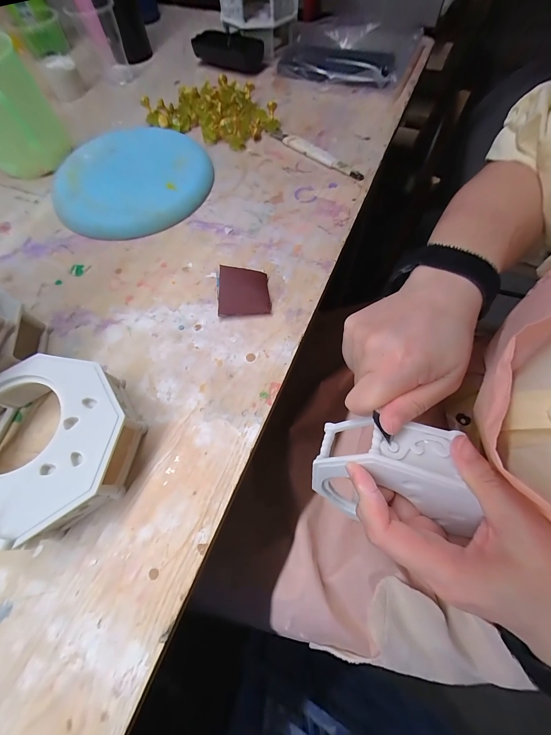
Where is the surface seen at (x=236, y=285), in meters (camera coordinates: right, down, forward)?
(-0.036, -0.075, 0.261)

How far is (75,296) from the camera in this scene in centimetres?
27.4

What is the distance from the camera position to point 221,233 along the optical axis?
303 millimetres

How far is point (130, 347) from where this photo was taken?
24.9 centimetres

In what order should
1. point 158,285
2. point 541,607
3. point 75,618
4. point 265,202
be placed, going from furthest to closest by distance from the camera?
point 265,202 > point 158,285 > point 75,618 > point 541,607

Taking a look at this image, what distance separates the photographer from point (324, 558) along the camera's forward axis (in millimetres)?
292

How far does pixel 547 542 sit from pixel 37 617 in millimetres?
287

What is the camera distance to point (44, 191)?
0.340m

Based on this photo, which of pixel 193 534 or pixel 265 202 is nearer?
pixel 193 534

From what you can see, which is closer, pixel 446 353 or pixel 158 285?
pixel 446 353

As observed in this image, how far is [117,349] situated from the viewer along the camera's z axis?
0.249 metres

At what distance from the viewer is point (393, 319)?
184 millimetres

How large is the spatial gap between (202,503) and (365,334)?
6.32 inches

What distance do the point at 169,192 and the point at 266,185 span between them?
0.361 feet

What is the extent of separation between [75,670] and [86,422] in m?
0.140

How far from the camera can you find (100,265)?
11.46 inches

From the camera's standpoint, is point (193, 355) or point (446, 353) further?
point (193, 355)

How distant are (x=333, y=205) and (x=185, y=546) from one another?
13.74 inches

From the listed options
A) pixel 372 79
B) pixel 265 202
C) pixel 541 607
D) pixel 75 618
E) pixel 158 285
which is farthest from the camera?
pixel 372 79

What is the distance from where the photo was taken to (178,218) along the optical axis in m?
0.309

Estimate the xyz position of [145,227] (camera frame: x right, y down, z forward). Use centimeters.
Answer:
(-13.9, -15.0, 30.2)

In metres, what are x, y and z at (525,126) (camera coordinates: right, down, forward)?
(0.201, -0.193, 0.228)

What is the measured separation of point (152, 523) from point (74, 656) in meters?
0.077
